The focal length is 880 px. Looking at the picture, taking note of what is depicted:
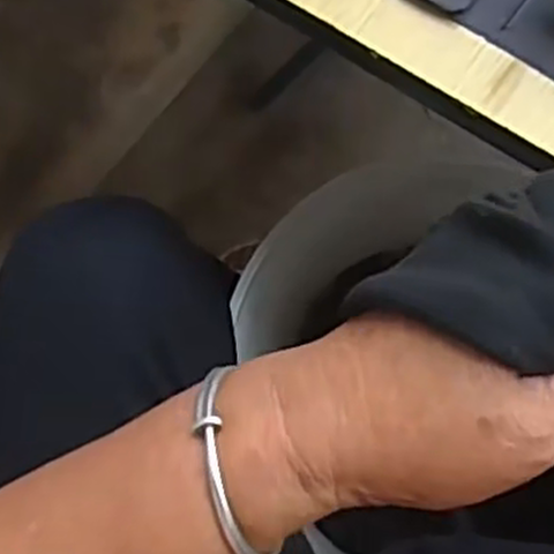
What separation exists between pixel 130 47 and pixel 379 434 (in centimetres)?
68.3

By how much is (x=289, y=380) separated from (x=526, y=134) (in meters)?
0.17

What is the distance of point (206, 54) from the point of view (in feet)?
3.09

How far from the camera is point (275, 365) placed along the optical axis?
0.27 meters

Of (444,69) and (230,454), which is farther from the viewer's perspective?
(444,69)

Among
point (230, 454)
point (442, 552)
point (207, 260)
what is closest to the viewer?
point (230, 454)

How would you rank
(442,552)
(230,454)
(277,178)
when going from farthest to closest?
(277,178) > (442,552) > (230,454)

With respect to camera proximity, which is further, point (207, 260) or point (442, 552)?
point (207, 260)

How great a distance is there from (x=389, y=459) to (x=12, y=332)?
27.1 centimetres

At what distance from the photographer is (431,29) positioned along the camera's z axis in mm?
377

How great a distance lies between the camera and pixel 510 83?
1.198 feet

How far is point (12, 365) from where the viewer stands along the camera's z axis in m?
0.46

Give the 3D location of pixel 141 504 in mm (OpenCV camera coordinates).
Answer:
(-37, 62, 257)

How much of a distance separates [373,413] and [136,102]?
714 millimetres

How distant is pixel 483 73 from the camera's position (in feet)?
1.21

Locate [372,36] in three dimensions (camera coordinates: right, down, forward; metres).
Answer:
(0.042, -0.108, 0.380)

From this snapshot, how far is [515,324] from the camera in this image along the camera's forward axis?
231 mm

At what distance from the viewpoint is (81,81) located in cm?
81.5

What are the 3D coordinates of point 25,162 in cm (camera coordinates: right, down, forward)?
(-22.9, -10.7, 82.1)

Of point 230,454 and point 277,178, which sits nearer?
point 230,454

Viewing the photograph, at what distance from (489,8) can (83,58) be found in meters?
0.51

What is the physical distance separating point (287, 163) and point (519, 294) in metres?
0.68

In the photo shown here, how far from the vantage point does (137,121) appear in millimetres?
922
